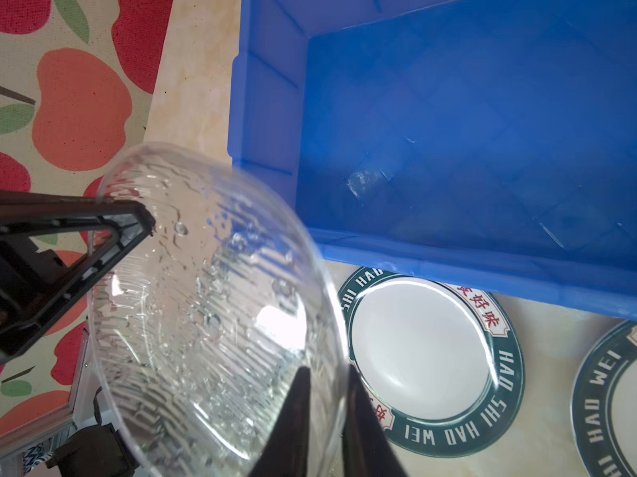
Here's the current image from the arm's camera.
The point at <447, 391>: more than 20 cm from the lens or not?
Yes.

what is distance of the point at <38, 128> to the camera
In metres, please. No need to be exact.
0.43 m.

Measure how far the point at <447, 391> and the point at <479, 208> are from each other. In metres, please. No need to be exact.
0.17 m.

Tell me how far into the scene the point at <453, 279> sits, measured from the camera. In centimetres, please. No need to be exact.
17 cm.

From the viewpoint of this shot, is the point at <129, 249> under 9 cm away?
No.

